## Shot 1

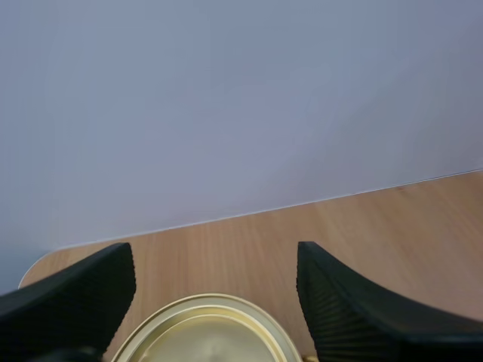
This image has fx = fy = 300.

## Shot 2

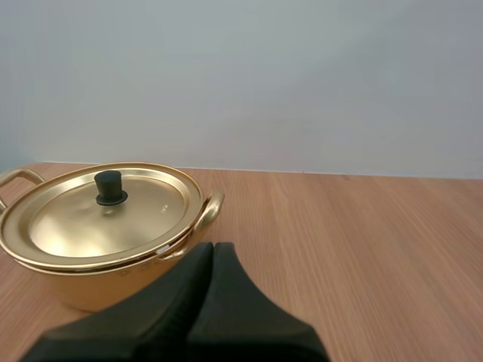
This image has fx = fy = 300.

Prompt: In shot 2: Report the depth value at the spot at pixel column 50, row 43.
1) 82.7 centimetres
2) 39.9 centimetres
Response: 2

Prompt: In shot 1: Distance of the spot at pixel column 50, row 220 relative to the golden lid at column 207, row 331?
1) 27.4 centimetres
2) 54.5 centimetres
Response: 1

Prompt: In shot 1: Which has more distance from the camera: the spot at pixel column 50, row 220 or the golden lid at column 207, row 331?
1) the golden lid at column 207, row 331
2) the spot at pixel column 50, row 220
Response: 2

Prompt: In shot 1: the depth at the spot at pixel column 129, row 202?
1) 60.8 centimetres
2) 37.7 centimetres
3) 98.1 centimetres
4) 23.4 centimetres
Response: 2

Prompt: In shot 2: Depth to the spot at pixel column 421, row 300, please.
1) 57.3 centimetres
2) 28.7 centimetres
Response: 2

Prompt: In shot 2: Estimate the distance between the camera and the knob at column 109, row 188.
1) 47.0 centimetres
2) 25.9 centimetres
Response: 2

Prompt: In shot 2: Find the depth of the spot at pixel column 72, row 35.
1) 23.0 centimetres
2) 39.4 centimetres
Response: 2

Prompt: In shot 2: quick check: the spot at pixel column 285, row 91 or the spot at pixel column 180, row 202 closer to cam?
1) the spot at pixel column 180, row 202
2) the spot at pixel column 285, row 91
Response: 1

